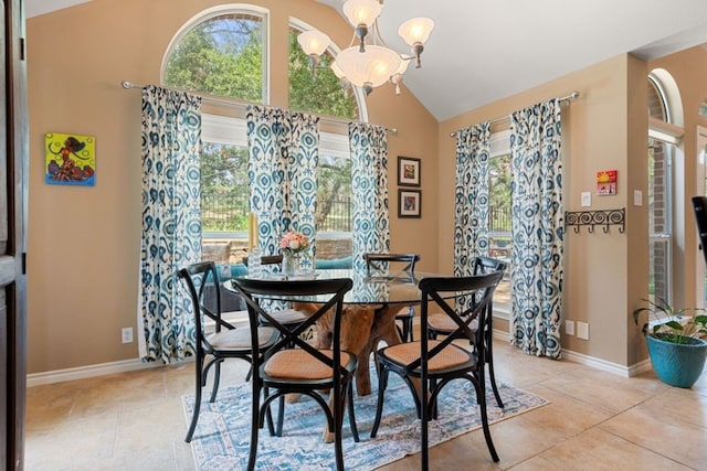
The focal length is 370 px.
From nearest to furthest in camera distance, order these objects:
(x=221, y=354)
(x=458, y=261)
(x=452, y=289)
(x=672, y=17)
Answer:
(x=452, y=289)
(x=221, y=354)
(x=672, y=17)
(x=458, y=261)

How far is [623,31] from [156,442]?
4.05 meters

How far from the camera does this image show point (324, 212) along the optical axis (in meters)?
3.91

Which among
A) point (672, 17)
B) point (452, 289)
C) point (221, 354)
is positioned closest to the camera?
point (452, 289)

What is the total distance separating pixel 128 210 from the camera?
2918mm

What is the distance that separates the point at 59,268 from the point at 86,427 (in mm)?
1237

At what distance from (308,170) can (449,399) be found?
2.31m

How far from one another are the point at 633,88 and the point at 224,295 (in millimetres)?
3856

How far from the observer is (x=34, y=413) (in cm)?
221

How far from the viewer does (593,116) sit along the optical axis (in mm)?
3029

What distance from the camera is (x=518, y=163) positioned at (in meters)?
3.42

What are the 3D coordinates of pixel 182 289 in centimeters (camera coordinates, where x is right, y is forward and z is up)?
(-140, 302, -44)

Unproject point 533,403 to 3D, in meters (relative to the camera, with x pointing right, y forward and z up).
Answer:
(1.15, 2.37, -1.08)

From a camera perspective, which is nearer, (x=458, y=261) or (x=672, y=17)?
(x=672, y=17)

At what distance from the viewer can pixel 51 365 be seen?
267 centimetres

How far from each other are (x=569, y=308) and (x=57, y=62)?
447cm

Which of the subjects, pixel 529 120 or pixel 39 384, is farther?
pixel 529 120

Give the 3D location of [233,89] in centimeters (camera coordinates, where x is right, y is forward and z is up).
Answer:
(-112, 345, 137)

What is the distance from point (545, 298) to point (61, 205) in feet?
12.9

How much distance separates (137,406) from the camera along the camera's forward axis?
231cm

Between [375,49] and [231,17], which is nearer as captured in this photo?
[375,49]

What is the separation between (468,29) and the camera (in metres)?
3.28

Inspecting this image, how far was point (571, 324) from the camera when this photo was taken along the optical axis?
319cm
